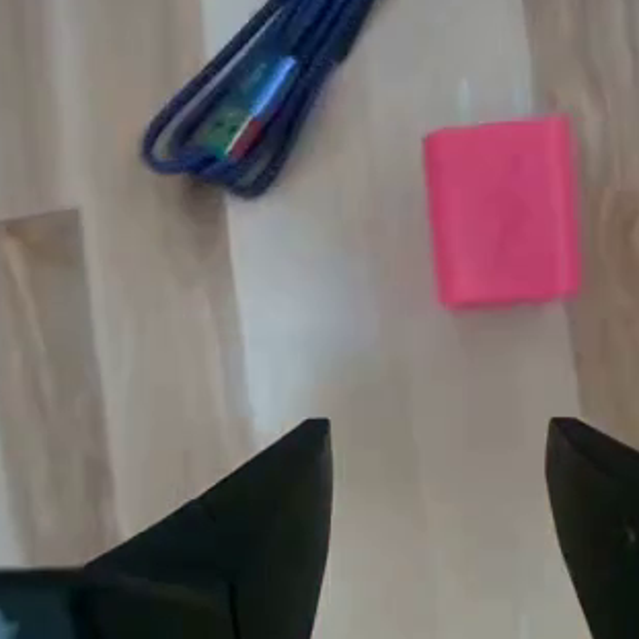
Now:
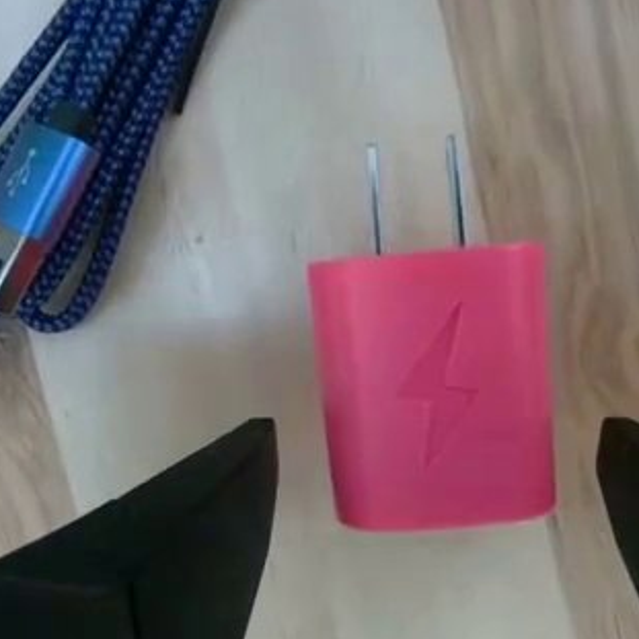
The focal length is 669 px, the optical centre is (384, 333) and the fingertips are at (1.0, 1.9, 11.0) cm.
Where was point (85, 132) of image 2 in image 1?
[294, 55]
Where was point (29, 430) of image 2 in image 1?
[216, 268]
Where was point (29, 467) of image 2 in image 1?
[213, 294]
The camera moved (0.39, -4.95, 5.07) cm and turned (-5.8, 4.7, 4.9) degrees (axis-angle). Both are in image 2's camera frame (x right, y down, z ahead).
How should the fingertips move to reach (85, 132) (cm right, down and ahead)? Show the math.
In image 1: (294, 55)
Lens distortion: small
With the camera's turn undone = (294, 55) rotated by (5.8, -4.7, -4.9) degrees = (203, -22)
Shift in y = -22 - 132 = -154 px
Pixels from centre = -22 - 333 = -355 px
Depth = (focal length * move down - pixels from centre * move ahead) / shift = (669 * (-4.95) - (-355) * 5.07) / (-154) = (-3311.55 - (-1799.85)) / (-154) = -1511.7 / (-154) = 9.8 cm
Right of the camera = (x - centre x) * depth / focal length = (85 - 384) * 9.8 / 669 = -4.4 cm
Down from the camera = (y - centre y) * depth / focal length = (132 - 333) * 9.8 / 669 = -2.9 cm
Offset = (right, down, depth) - fingertips = (-4.4, -2.9, 9.8) - (1.0, 1.9, 11.0) = (-5.4, -4.8, -1.2) cm
Between the fingers? no
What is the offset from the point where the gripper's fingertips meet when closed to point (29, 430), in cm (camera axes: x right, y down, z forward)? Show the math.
In image 1: (216, 268)
Lens distortion: small
With the camera's turn undone = (216, 268) rotated by (5.8, -4.7, -4.9) degrees = (145, 214)
Shift in y = 214 - 430 = -216 px
Pixels from centre = 214 - 333 = -119 px
Depth = (focal length * move down - pixels from centre * move ahead) / shift = (669 * (-4.95) - (-119) * 5.07) / (-216) = (-3311.55 - (-603.33)) / (-216) = -2708.22 / (-216) = 12.5 cm
Right of the camera = (x - centre x) * depth / focal length = (29 - 384) * 12.5 / 669 = -6.6 cm
Down from the camera = (y - centre y) * depth / focal length = (430 - 333) * 12.5 / 669 = 1.8 cm
Offset = (right, down, depth) - fingertips = (-6.6, 1.8, 12.5) - (1.0, 1.9, 11.0) = (-7.6, -0.1, 1.5) cm
Between the fingers? no
